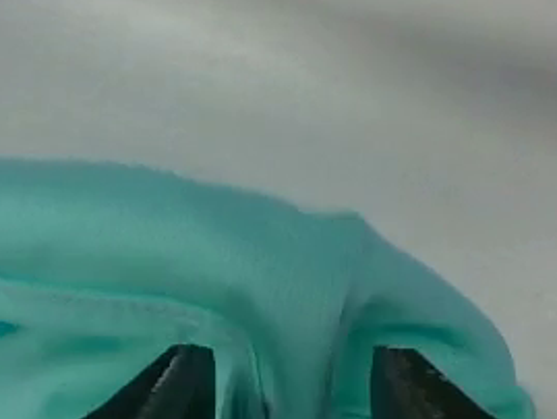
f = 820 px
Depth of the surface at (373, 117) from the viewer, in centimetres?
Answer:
32.0cm.
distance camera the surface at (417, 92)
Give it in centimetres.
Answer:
31.8cm.
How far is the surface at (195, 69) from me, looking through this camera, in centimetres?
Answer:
33.1cm.
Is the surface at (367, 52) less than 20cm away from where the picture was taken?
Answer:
Nope.
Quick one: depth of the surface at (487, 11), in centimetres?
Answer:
31.5cm.
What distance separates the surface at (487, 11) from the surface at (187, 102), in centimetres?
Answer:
12.2cm.
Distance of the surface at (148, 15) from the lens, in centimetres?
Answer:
33.4cm.
